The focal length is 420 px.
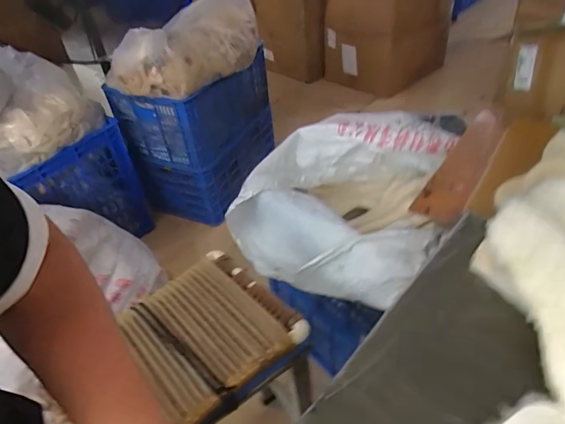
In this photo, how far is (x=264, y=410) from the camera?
47.71 inches

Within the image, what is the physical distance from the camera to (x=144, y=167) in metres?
1.757

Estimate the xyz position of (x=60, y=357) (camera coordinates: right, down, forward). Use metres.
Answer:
(-0.188, 0.123, 0.353)

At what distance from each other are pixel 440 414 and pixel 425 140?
0.618 meters

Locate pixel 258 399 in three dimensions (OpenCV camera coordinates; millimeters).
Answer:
(-70, 552, 1225)

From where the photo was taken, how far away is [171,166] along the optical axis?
66.45 inches

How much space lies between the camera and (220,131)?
170.7 centimetres

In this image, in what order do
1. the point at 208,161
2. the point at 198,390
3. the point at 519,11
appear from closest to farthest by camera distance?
the point at 198,390
the point at 208,161
the point at 519,11

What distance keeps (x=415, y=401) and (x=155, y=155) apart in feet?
4.842

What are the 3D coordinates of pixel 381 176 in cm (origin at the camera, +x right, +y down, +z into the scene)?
(24.5, -8.9, 103.6)

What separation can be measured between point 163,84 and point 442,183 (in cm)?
102.4

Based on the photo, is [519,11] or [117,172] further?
[519,11]

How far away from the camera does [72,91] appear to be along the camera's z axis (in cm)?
132.9

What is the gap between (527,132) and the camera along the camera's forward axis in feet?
3.513

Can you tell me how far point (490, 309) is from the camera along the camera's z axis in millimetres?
483

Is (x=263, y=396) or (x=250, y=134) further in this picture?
(x=250, y=134)

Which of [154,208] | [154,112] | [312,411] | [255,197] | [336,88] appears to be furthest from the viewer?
[336,88]

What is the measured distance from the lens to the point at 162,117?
4.935 feet

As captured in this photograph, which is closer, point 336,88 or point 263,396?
point 263,396

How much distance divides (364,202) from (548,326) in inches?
26.04

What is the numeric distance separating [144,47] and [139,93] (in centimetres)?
15.7

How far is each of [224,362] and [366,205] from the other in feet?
1.775

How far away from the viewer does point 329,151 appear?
1.012m
